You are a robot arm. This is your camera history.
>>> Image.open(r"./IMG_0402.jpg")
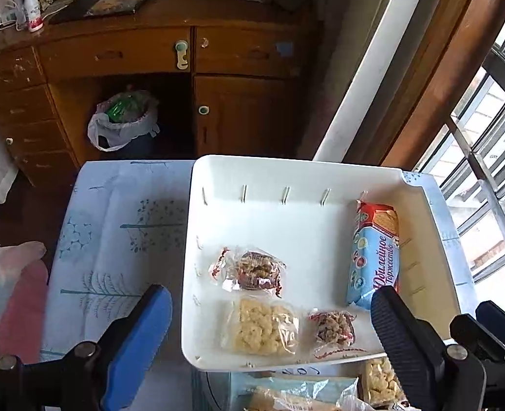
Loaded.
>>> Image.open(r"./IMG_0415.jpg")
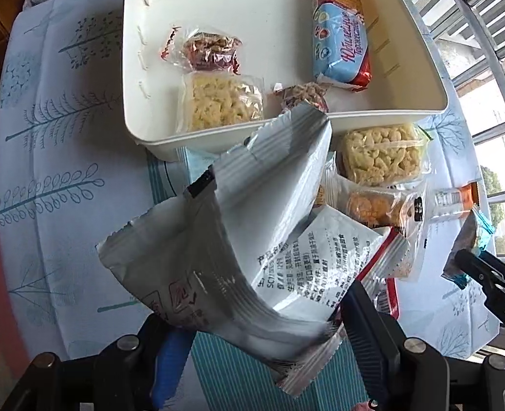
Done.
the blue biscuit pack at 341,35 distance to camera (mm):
299
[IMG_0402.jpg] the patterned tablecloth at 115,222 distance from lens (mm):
397
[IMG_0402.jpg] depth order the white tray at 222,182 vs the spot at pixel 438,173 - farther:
spot at pixel 438,173
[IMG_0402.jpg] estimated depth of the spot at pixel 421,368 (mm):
68
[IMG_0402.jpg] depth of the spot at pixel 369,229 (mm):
386
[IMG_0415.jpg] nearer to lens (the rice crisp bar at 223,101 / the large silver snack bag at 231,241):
large silver snack bag
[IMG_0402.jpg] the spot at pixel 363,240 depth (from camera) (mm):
377
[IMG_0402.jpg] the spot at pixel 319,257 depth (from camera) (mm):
399
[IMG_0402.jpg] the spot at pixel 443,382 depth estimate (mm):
61
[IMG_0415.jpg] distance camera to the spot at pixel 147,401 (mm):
61
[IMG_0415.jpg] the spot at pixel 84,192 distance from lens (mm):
276
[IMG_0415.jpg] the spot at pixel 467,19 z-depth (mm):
355
